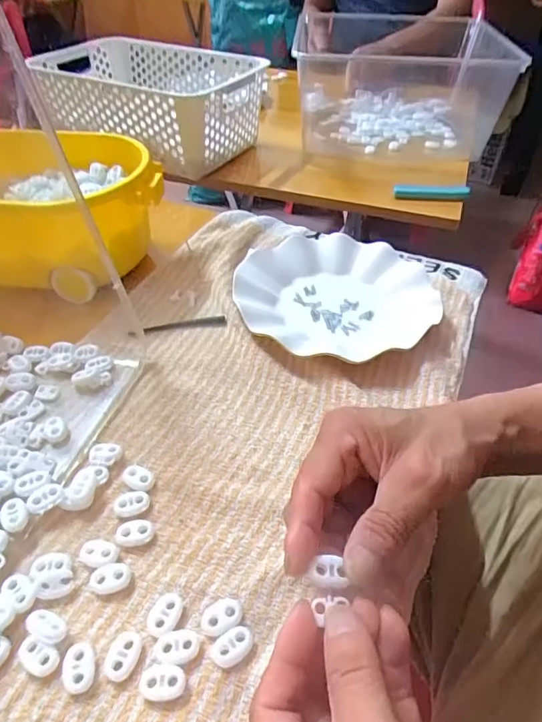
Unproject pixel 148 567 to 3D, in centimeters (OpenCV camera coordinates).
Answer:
(-7.2, 12.2, 28.9)

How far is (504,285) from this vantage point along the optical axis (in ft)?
4.246

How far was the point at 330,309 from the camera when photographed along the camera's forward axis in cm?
45.6

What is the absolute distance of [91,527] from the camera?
1.007ft

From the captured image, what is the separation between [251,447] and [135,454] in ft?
0.271

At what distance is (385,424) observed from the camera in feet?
0.844

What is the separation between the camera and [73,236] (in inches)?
15.93

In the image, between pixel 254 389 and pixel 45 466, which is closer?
pixel 45 466

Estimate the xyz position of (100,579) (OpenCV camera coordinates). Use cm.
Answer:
(-9.7, 12.4, 27.9)

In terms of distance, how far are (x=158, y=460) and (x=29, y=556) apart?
0.314 ft

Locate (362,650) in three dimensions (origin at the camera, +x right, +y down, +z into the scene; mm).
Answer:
(37, 118, 199)

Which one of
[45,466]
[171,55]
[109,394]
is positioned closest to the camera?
[45,466]

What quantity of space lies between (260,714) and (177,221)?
557mm

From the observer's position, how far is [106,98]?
64.3cm

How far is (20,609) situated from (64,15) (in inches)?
97.29

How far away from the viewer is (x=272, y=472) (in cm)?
33.7

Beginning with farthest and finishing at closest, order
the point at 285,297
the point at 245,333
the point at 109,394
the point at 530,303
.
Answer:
1. the point at 530,303
2. the point at 285,297
3. the point at 245,333
4. the point at 109,394

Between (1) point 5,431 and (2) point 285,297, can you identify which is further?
(2) point 285,297

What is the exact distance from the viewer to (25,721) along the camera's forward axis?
236 millimetres

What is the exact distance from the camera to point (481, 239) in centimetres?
127.4

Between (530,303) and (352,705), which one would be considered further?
(530,303)

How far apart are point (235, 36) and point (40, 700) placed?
1.573 m

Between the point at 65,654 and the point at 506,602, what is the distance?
11.27 inches
